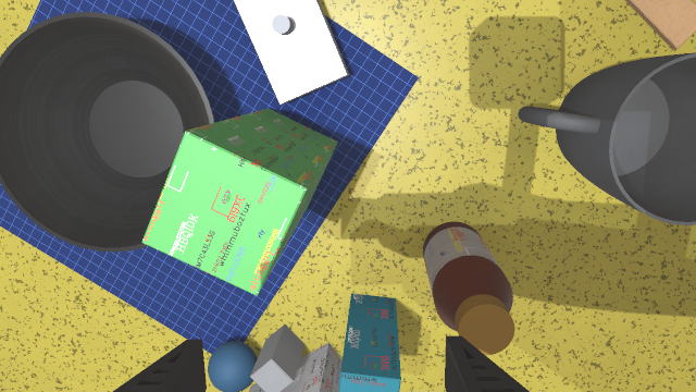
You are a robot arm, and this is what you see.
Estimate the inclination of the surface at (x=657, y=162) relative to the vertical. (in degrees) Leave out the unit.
8

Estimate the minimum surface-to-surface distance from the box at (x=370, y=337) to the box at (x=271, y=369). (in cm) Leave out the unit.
3.9

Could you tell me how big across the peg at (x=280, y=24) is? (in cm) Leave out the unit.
1.2

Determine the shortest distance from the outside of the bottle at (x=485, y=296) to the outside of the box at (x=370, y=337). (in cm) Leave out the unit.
3.6

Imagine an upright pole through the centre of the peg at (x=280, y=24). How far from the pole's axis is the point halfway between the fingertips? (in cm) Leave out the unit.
12.7

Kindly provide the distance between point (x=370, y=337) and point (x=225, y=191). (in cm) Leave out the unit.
17.2

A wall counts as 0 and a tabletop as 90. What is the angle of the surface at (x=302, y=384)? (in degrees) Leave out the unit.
0

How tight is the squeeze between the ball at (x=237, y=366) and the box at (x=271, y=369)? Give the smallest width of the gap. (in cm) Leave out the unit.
0.7

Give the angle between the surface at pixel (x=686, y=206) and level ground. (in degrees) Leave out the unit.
89

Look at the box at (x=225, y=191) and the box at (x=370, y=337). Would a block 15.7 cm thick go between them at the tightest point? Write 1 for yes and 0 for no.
0

